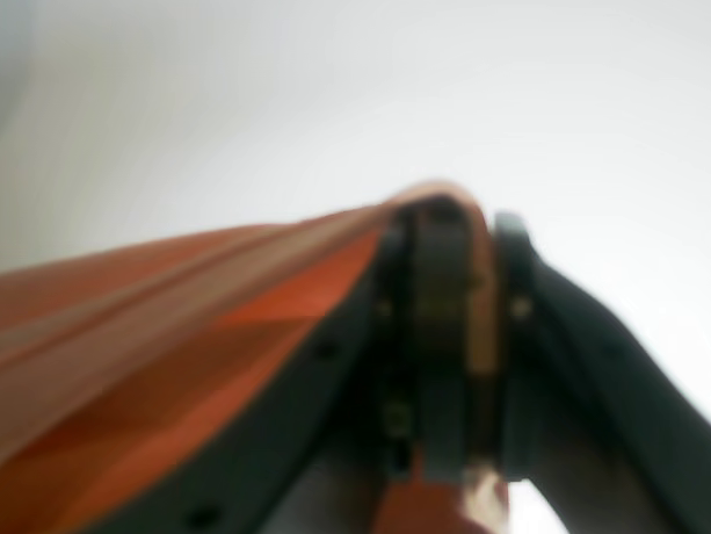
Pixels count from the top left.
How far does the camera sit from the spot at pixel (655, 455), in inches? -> About 2.4 inches.
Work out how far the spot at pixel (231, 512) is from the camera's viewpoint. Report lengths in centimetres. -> About 6.2 centimetres.
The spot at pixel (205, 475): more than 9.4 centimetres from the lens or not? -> No.
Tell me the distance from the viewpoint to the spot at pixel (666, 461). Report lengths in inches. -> About 2.3 inches.
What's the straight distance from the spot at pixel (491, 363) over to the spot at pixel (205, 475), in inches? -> About 1.8 inches.
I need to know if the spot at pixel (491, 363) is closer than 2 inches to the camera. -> No.
